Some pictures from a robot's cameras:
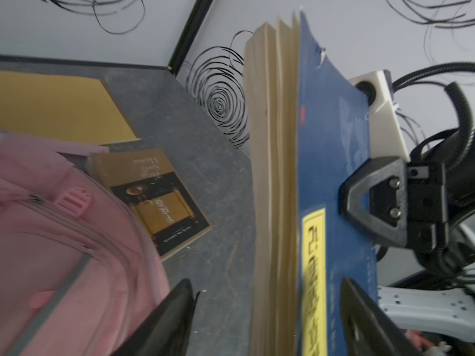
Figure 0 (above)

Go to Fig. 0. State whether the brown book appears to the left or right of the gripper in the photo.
left
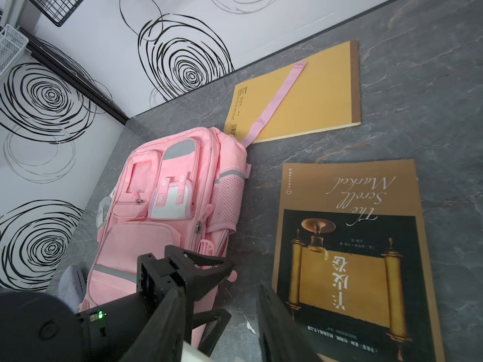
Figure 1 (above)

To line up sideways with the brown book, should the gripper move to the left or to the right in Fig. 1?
right
